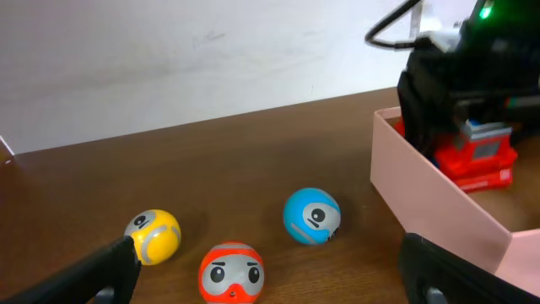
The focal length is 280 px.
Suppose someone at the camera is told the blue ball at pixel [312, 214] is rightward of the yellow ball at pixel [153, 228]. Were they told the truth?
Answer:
Yes.
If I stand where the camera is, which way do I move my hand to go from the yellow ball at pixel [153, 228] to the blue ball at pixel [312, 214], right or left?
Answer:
Right.
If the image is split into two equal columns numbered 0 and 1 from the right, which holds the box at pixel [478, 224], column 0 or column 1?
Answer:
Column 0.
